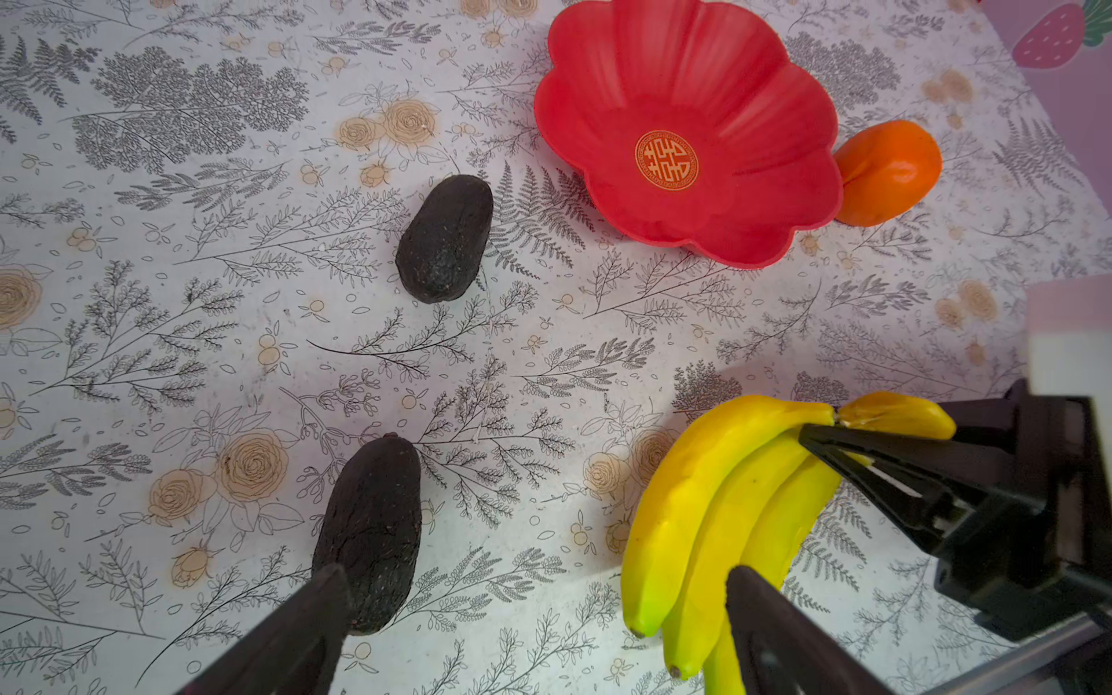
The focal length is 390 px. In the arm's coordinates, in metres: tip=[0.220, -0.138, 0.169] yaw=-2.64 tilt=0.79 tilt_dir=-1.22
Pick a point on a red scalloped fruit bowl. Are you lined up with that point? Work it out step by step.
Red scalloped fruit bowl: pixel (677, 107)
Spot straight below the gripper: (502, 526)
Offset right in the image ≈ 0.144 m
Offset up in the image ≈ 0.321 m
Image right, in the arm's axes = (cos(yaw), sin(yaw)) = (cos(-2.64), sin(-2.64)) = (-0.877, -0.481)
Image up, in the arm's axes = (-sin(yaw), cos(yaw)) = (0.481, -0.877)
Move = offset right × image right + offset up × image up = 0.144 × (-0.877, -0.481) + 0.321 × (0.481, -0.877) = (0.028, -0.351) m
Target = tip + move = (0.220, -0.138) + (0.028, -0.351) = (0.248, -0.489) m
Distance to move = √(0.028² + (-0.351)²) = 0.352 m
Lined up (within 0.02 m)? 0.352 ≥ 0.02, so no
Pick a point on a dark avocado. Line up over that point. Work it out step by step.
Dark avocado: pixel (442, 244)
Spot straight below the gripper: (502, 526)
Offset right in the image ≈ -0.044 m
Offset up in the image ≈ 0.151 m
Image right, in the arm's axes = (cos(yaw), sin(yaw)) = (cos(-2.64), sin(-2.64)) = (-0.877, -0.481)
Image up, in the arm's axes = (-sin(yaw), cos(yaw)) = (0.481, -0.877)
Move = offset right × image right + offset up × image up = -0.044 × (-0.877, -0.481) + 0.151 × (0.481, -0.877) = (0.111, -0.111) m
Target = tip + move = (0.220, -0.138) + (0.111, -0.111) = (0.331, -0.249) m
Distance to move = √(0.111² + (-0.111)²) = 0.157 m
Lined up before the move (within 0.02 m)? 0.157 ≥ 0.02, so no
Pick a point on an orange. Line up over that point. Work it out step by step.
Orange: pixel (889, 160)
Spot straight below the gripper: (502, 526)
Offset right in the image ≈ 0.284 m
Offset up in the image ≈ 0.243 m
Image right, in the arm's axes = (cos(yaw), sin(yaw)) = (cos(-2.64), sin(-2.64)) = (-0.877, -0.481)
Image up, in the arm's axes = (-sin(yaw), cos(yaw)) = (0.481, -0.877)
Move = offset right × image right + offset up × image up = 0.284 × (-0.877, -0.481) + 0.243 × (0.481, -0.877) = (-0.132, -0.350) m
Target = tip + move = (0.220, -0.138) + (-0.132, -0.350) = (0.088, -0.488) m
Distance to move = √((-0.132)² + (-0.350)²) = 0.374 m
Lined up before the move (within 0.02 m)? 0.374 ≥ 0.02, so no
